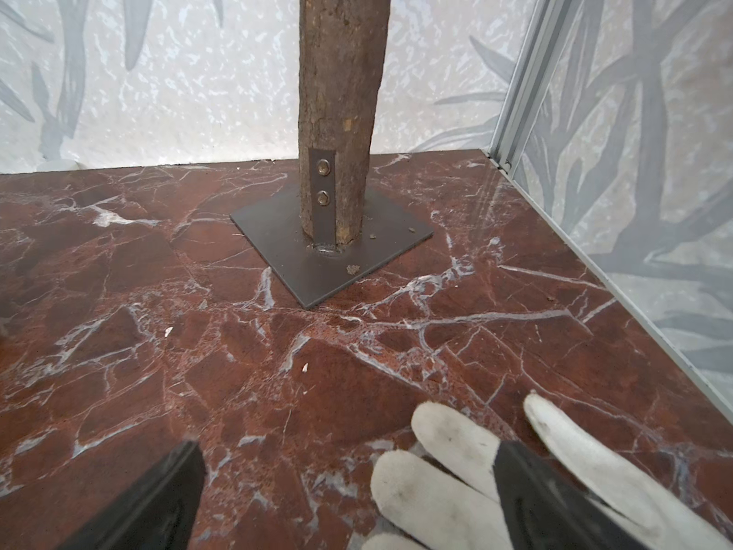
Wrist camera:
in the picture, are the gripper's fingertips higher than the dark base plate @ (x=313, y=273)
No.
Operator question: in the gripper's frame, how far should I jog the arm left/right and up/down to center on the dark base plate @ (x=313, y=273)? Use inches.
The gripper should go 1.2 in to the left and 0.9 in down.
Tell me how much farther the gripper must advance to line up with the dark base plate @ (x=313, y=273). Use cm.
The dark base plate @ (x=313, y=273): 16.7 cm.
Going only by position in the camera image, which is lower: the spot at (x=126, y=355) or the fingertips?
In the camera image, the fingertips appear lower than the spot at (x=126, y=355).
